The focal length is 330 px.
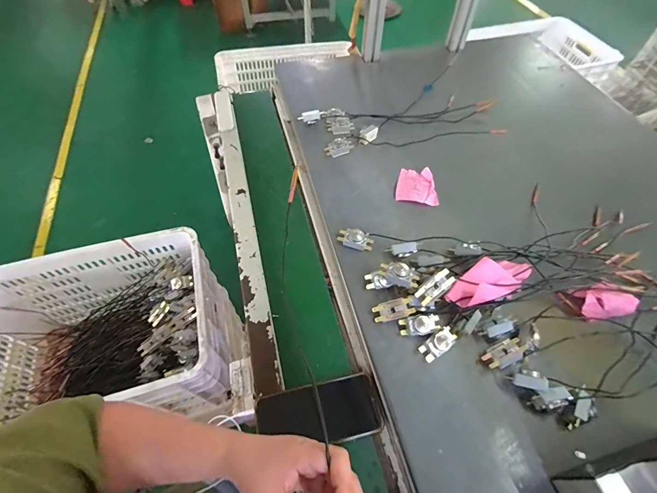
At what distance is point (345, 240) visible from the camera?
0.562 m

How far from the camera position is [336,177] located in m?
0.677

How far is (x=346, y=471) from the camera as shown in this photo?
0.271 m

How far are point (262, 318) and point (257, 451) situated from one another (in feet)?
0.780

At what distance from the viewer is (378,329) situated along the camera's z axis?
493 millimetres

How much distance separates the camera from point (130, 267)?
2.748 ft

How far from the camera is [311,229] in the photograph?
64.2 centimetres

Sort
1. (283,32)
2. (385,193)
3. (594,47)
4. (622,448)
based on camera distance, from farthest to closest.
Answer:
1. (283,32)
2. (594,47)
3. (385,193)
4. (622,448)

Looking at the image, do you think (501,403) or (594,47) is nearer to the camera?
(501,403)

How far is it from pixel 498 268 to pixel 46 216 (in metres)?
1.815

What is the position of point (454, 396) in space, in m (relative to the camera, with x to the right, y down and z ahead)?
(0.167, 0.198, 0.440)

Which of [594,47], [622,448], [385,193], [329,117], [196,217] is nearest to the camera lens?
[622,448]

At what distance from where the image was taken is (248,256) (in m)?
0.596

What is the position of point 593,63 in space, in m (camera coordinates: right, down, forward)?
(0.964, -0.664, 1.212)

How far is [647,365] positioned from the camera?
45.4 cm

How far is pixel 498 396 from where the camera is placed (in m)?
0.442

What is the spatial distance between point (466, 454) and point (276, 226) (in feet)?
1.494

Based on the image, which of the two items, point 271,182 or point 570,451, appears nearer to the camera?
point 570,451

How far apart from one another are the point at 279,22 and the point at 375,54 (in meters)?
1.783

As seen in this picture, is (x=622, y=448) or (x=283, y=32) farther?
(x=283, y=32)

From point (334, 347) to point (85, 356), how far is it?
637 millimetres

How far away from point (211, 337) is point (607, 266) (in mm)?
731

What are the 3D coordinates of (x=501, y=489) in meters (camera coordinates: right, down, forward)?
(0.201, 0.282, 0.387)
